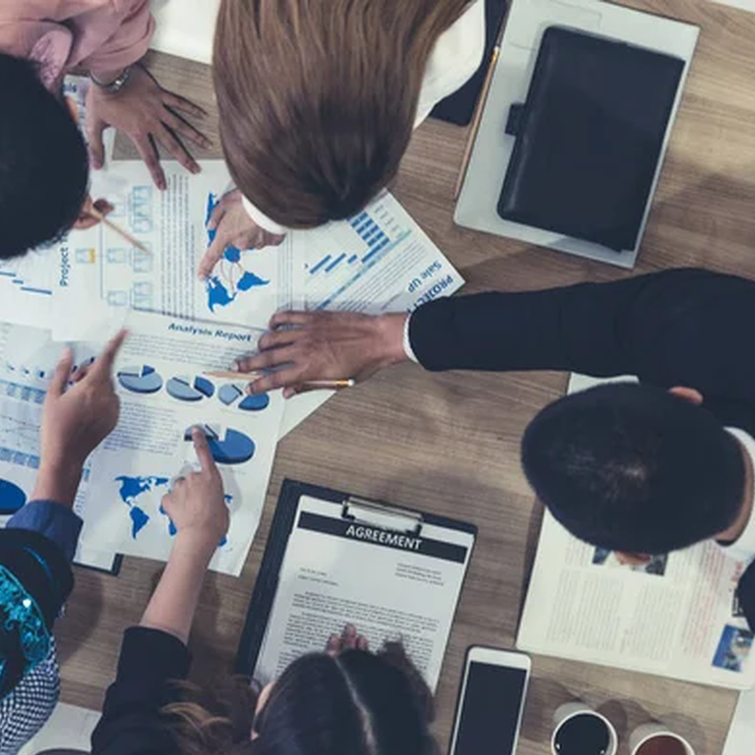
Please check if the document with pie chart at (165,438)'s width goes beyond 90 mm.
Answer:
Yes
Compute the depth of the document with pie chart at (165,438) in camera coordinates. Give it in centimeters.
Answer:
148.7 cm
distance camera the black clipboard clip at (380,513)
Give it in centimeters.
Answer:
149.2 cm
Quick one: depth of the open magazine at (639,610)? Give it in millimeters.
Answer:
1491 mm
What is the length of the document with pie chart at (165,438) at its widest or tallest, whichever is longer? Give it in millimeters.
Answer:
286 mm
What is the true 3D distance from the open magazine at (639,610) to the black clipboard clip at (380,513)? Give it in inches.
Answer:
13.0 in
